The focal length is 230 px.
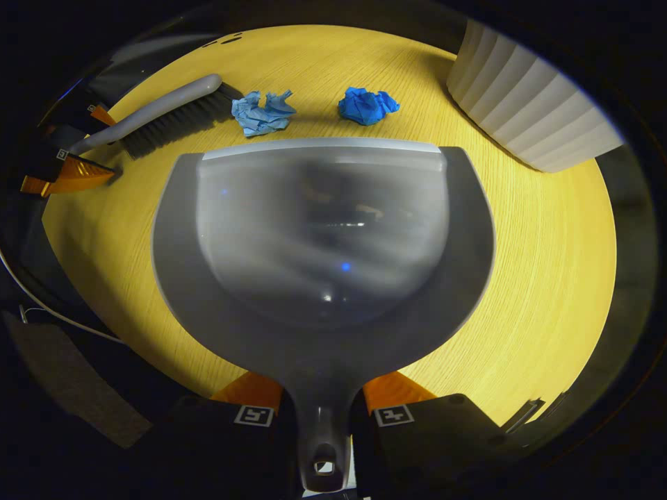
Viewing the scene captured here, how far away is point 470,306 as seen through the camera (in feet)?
0.34

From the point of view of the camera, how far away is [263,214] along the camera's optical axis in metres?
0.15

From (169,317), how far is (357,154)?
0.21m

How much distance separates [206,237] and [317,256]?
0.282 feet

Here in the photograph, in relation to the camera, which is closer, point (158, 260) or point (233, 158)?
point (158, 260)

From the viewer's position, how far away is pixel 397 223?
15.0 centimetres

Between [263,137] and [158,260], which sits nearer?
[158,260]

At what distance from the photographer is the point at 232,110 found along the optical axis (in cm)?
14.1

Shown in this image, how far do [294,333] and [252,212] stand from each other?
0.329ft

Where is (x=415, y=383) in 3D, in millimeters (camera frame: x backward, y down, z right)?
(-88, 76, 43)

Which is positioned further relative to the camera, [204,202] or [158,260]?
[204,202]

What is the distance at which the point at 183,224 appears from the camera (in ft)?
0.44

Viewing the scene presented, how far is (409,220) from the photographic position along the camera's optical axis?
150mm

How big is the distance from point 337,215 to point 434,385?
17.7 cm

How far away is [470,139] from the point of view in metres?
0.17

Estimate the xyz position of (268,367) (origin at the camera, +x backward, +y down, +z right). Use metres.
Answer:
(-0.100, 0.072, -0.034)

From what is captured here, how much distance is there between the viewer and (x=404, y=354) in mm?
105

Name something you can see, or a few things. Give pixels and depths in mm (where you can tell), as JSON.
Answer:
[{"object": "broom", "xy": [162, 114]}, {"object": "dustpan", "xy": [322, 242], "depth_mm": 149}, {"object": "white ribbed bin", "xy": [531, 114]}, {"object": "paler wad", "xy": [262, 112], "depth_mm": 144}, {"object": "darker wad", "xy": [367, 105], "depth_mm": 144}]
